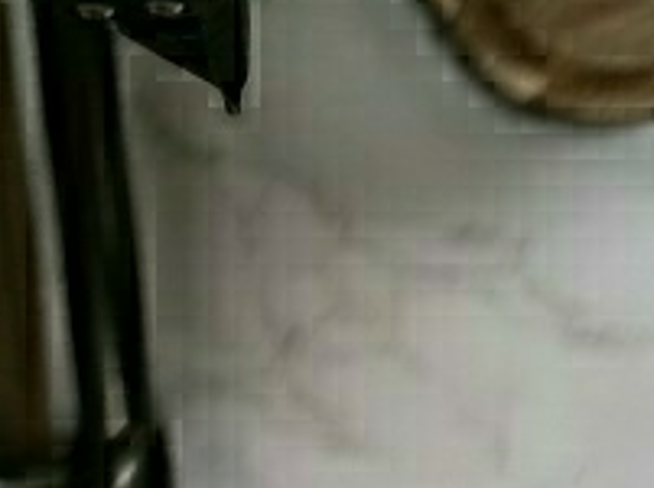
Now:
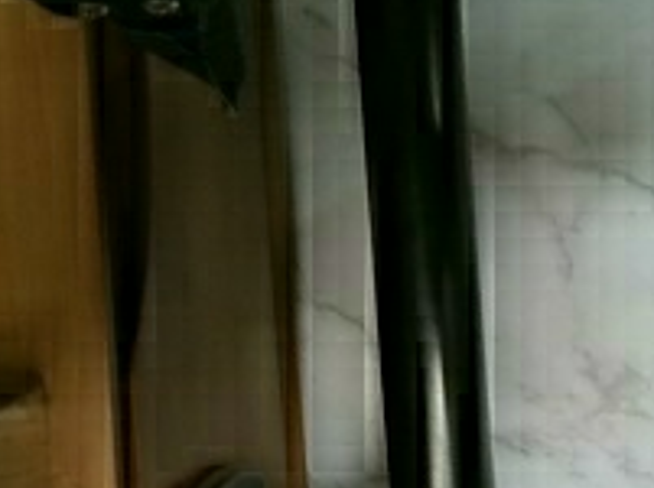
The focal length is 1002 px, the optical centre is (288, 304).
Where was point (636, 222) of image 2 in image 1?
[301, 205]
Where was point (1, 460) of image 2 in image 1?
out of view
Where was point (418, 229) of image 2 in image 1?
[89, 205]
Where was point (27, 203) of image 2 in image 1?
out of view
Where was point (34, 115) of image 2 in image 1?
out of view
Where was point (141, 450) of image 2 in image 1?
out of view
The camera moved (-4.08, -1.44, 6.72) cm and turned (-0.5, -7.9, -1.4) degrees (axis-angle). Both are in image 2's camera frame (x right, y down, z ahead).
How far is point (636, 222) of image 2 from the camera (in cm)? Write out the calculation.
Match in image 1: (301, 205)
Lens distortion: small
Without the rotation = (301, 205) rotated by (0.5, 7.9, 1.4) degrees = (443, 197)
Parallax in x = 443 − 636 = -193 px
Pixels from centre = 443 − 288 = 155 px
Depth = (focal length × move right − pixels from centre × move ahead) ÷ parallax = (1002 × (-4.08) − 155 × 6.72) ÷ (-193) = (-4088.16 − 1041.6) ÷ (-193) = -5129.76 ÷ (-193) = 26.6 cm
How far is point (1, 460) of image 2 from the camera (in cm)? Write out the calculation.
Match in image 1: out of view, so can't triangulate
Depth ≈ 15.8 cm
